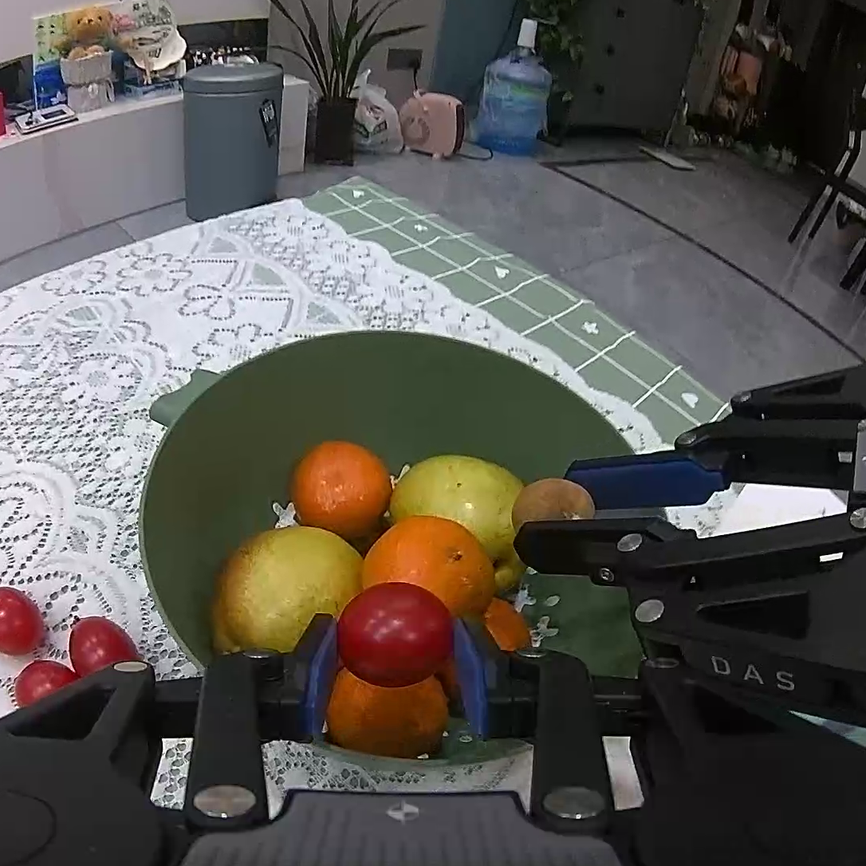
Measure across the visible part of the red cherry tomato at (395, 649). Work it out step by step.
True size: about 2.7 cm
Endpoints: (395, 582), (395, 686)
Apparent size = 686 - 582 = 104 px
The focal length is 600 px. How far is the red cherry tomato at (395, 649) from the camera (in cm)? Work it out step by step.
Depth = focal length * true size / apparent size = 600 * 2.7 / 104 = 15.6 cm
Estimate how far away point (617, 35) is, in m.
2.00
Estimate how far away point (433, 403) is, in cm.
29.0
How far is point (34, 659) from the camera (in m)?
0.22
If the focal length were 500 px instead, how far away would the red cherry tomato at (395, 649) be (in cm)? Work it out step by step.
Depth = focal length * true size / apparent size = 500 * 2.7 / 104 = 13.0 cm
